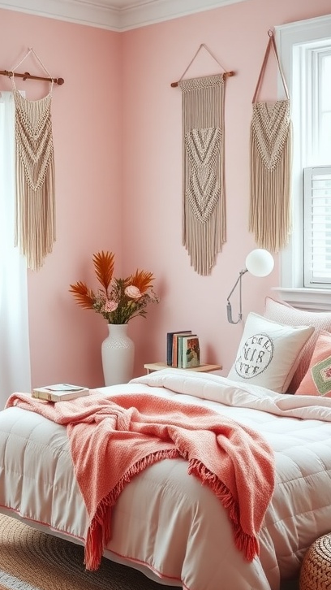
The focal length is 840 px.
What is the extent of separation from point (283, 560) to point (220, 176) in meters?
2.71

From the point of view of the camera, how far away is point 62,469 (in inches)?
127

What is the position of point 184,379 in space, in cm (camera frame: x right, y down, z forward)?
(9, 40, 403)

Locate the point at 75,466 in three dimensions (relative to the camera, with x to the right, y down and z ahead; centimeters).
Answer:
(-33, 64, 313)

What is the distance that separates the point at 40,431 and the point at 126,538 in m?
0.67

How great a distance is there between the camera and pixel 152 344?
18.2 ft

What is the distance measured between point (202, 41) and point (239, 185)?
0.95 metres

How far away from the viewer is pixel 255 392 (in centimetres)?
384

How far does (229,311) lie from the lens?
15.7 feet

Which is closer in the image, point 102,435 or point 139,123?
point 102,435

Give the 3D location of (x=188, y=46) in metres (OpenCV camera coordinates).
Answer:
(0.14, -1.54, 5.15)

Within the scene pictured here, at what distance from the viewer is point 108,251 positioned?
561 cm

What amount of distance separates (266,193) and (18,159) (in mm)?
1488

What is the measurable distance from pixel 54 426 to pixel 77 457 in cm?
31

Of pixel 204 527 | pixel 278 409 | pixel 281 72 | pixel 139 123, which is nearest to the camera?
pixel 204 527

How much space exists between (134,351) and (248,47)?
80.2 inches

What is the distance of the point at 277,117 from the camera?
465cm

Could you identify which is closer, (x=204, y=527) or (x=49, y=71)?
(x=204, y=527)

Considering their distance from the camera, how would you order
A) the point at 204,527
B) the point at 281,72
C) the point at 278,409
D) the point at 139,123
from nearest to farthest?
the point at 204,527
the point at 278,409
the point at 281,72
the point at 139,123

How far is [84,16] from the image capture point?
210 inches

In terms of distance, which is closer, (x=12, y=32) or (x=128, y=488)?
(x=128, y=488)

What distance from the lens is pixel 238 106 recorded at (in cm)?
488

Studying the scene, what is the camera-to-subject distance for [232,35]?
4.88m
